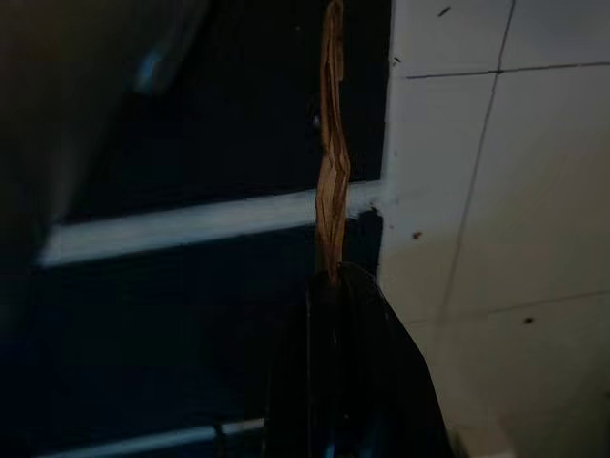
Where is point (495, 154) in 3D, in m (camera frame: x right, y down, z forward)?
(0.391, -0.145, 0.794)

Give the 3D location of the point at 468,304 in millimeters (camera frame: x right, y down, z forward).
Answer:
(404, 198, 953)

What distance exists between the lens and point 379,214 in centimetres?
79.5

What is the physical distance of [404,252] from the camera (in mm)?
853

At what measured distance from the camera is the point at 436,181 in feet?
2.589

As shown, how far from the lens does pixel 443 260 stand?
879 millimetres

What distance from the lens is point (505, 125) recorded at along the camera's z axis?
77.1 centimetres

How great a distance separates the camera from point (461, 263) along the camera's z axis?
0.889 m

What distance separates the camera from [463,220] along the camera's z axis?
0.843 metres

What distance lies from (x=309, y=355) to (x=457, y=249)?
86.9 centimetres

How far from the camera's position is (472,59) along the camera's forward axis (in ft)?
2.266

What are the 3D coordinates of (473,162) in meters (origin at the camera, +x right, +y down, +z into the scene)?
(0.345, -0.127, 0.790)

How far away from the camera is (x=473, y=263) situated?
0.893 m
